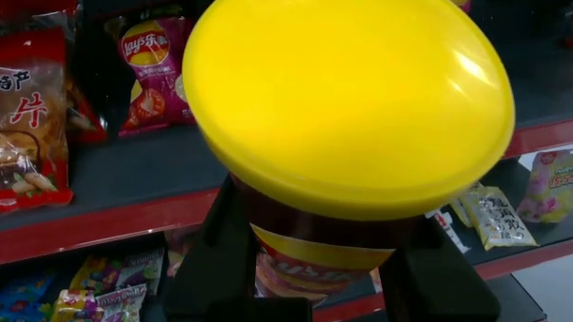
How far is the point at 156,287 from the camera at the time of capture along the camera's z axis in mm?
709

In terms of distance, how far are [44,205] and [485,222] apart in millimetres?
925

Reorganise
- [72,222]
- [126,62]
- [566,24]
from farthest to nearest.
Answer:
1. [566,24]
2. [126,62]
3. [72,222]

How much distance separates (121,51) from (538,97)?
0.68m

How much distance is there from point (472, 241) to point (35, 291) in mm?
1104

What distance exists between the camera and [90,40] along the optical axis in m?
0.52

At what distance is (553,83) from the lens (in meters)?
0.53

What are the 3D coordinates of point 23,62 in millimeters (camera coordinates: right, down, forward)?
(-368, -138, 429)

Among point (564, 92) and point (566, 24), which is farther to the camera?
point (566, 24)

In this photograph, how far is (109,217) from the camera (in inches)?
14.37

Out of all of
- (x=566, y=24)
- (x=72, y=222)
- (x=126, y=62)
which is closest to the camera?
(x=72, y=222)

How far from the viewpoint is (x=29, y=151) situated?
1.254ft

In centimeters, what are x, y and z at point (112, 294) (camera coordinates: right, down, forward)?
(-39.9, 30.5, 68.8)

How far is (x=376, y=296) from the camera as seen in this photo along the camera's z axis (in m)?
0.68

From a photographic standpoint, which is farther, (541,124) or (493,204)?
(493,204)

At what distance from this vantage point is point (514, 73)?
57.2 centimetres

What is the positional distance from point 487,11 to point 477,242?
0.55 meters

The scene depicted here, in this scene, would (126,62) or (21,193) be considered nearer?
(21,193)

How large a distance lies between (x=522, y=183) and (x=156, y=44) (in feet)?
3.38

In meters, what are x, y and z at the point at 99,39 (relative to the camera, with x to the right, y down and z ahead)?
(-0.316, -0.205, 0.517)

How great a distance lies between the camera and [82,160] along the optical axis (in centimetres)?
45.4

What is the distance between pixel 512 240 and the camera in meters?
0.75

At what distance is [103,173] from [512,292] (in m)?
1.34
